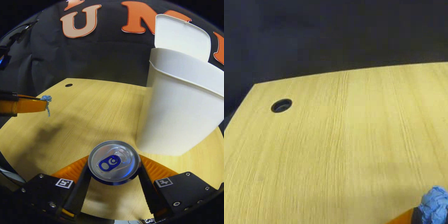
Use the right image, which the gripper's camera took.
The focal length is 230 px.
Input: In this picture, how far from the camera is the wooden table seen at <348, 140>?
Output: 17.6 inches
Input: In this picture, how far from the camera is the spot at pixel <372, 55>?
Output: 21.9 inches
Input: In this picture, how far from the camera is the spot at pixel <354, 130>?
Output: 18.1 inches
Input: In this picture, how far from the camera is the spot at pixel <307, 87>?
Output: 23.9 inches
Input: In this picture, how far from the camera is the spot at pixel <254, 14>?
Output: 18.2 inches
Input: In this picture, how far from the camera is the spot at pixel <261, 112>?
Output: 22.4 inches
